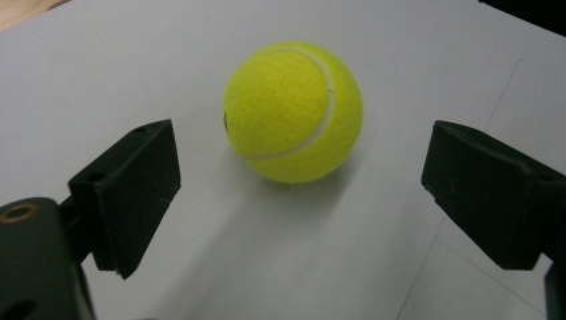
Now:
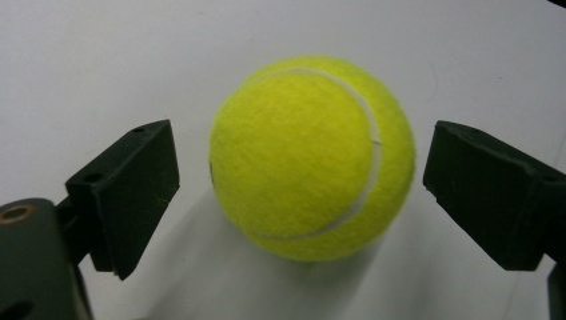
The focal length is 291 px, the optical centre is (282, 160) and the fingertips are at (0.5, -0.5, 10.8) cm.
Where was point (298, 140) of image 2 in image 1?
[281, 88]
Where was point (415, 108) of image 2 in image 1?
[378, 90]
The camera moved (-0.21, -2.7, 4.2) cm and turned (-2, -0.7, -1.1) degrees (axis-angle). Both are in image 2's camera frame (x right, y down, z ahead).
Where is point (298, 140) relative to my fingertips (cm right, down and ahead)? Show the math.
Same point in image 1: (281, 88)
Lens distortion: small
Without the rotation = (281, 88) rotated by (2, 0.7, 1.1) degrees = (286, 77)
Shift in y = 77 - 140 = -63 px
Pixels from centre = 77 - 160 = -83 px
Depth = (focal length * move down - pixels from centre * move ahead) / shift = (291 * (-2.7) - (-83) * 4.2) / (-63) = (-785.7 - (-348.6)) / (-63) = -437.1 / (-63) = 6.9 cm
Right of the camera = (x - centre x) * depth / focal length = (298 - 282) * 6.9 / 291 = 0.4 cm
Down from the camera = (y - centre y) * depth / focal length = (140 - 160) * 6.9 / 291 = -0.5 cm
Offset = (right, down, depth) - fingertips = (0.4, -0.5, 6.9) - (0.5, -0.5, 10.8) = (-0.1, 0.0, -3.9) cm
Between the fingers? maybe
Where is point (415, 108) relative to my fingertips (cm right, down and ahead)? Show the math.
Same point in image 1: (378, 90)
Lens distortion: small
Without the rotation = (378, 90) rotated by (2, 0.7, 1.1) degrees = (384, 81)
Shift in x = 384 - 415 = -31 px
Pixels from centre = 384 - 282 = 102 px
Depth = (focal length * move right - pixels from centre * move ahead) / shift = (291 * (-0.21) - 102 * 4.2) / (-31) = (-61.11 - 428.4) / (-31) = -489.51 / (-31) = 15.8 cm
Right of the camera = (x - centre x) * depth / focal length = (415 - 282) * 15.8 / 291 = 7.2 cm
Down from the camera = (y - centre y) * depth / focal length = (108 - 160) * 15.8 / 291 = -2.8 cm
Offset = (right, down, depth) - fingertips = (7.2, -2.8, 15.8) - (0.5, -0.5, 10.8) = (6.7, -2.3, 5.0) cm
Between the fingers? no
